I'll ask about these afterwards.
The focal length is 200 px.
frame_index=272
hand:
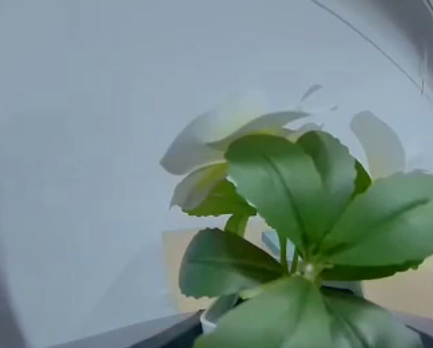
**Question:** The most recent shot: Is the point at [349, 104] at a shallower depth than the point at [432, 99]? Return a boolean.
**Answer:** true

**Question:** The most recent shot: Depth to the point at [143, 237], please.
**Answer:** 864 millimetres

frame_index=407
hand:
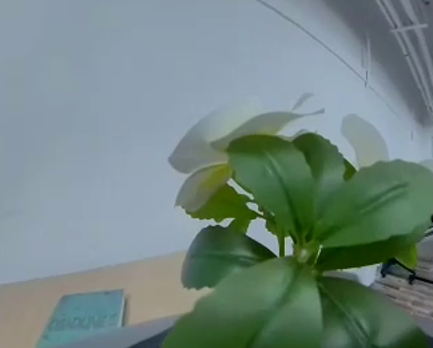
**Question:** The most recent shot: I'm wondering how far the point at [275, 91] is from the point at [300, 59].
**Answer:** 362 millimetres

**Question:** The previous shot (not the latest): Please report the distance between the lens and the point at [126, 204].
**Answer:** 842 millimetres

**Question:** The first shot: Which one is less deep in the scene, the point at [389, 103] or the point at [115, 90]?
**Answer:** the point at [115, 90]

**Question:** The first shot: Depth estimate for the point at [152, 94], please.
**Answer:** 846 millimetres

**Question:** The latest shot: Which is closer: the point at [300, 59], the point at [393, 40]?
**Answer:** the point at [300, 59]

